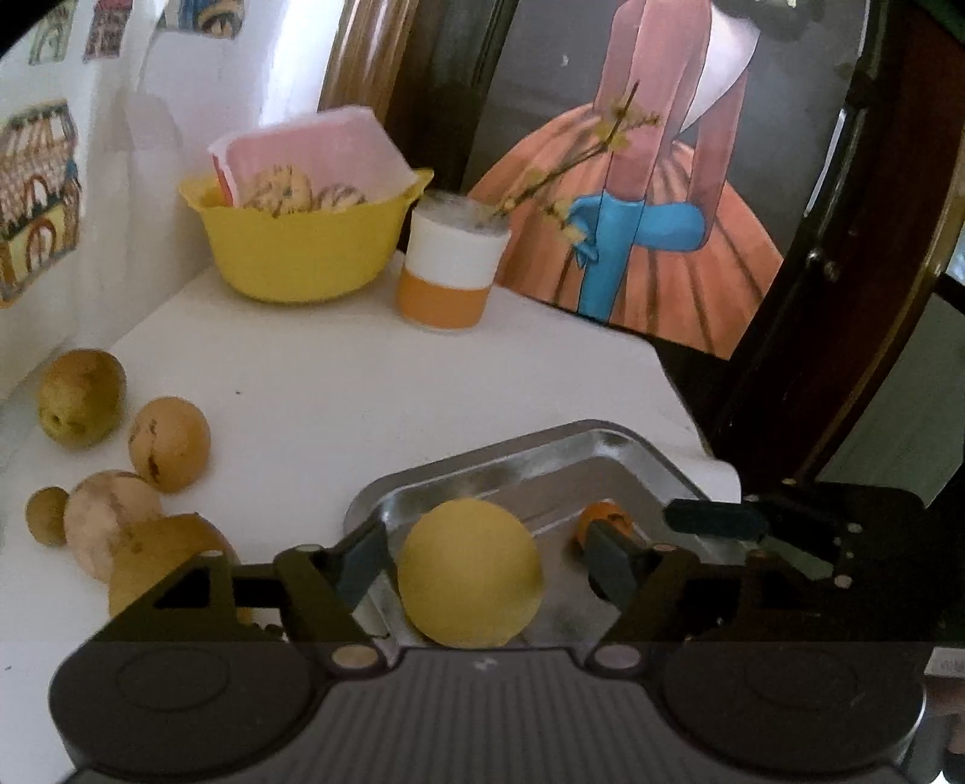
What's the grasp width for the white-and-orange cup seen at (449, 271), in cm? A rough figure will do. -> 8 cm
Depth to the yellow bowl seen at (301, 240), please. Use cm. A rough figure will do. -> 28 cm
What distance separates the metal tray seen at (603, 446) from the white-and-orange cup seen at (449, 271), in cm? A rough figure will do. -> 18 cm
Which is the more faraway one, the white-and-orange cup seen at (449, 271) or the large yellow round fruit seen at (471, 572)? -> The white-and-orange cup
